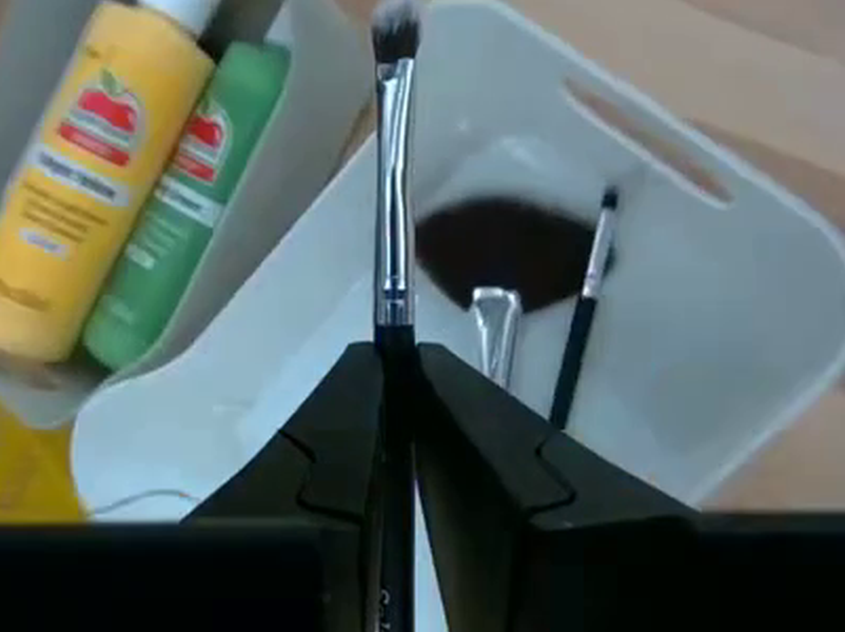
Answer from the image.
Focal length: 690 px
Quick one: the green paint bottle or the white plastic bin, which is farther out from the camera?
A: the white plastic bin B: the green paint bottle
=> B: the green paint bottle
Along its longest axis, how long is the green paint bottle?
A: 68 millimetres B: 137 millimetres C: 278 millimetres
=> B: 137 millimetres
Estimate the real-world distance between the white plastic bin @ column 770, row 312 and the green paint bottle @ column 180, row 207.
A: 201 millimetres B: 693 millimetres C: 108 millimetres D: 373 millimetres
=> A: 201 millimetres
